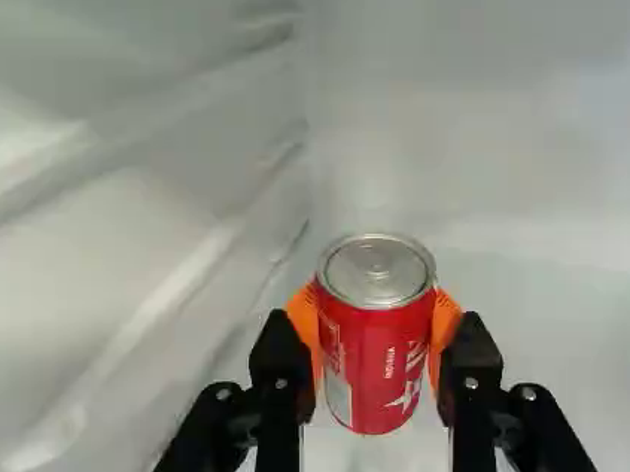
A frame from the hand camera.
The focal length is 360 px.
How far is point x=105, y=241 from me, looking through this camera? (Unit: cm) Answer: 15.3 cm
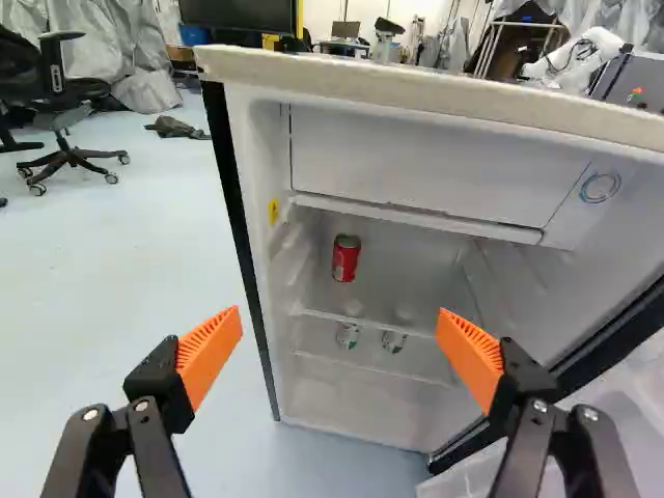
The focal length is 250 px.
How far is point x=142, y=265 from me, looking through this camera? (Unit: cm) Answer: 107.5 cm
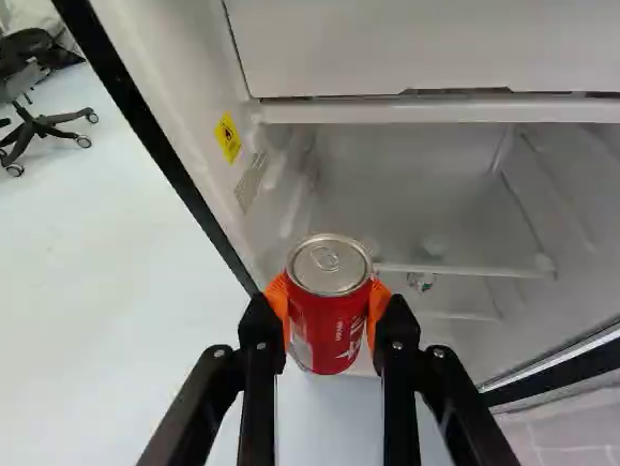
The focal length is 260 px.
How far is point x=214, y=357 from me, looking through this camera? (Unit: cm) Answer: 12.1 cm
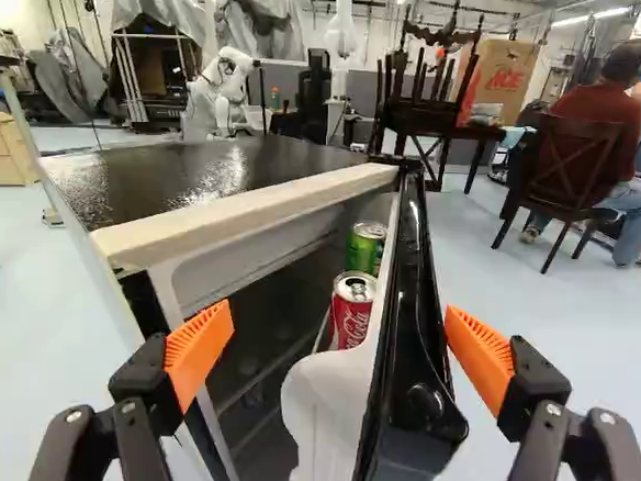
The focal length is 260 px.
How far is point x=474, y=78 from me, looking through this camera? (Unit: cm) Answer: 209.0 cm
